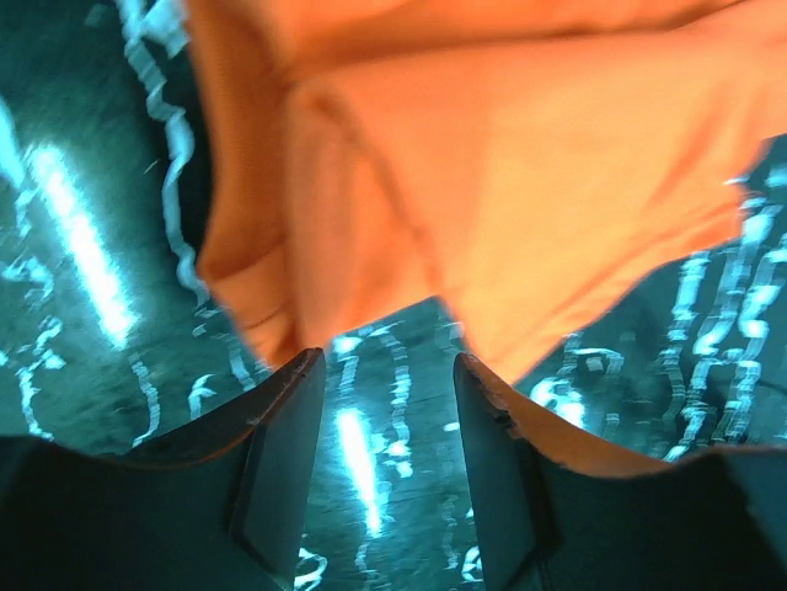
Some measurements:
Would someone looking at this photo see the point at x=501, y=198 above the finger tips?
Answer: Yes.
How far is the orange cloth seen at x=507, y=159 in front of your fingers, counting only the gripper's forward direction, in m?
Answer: I'd say 0.063 meters.
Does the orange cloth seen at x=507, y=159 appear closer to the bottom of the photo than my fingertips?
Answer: No.
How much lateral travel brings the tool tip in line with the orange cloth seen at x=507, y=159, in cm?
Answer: About 4.0 centimeters right.
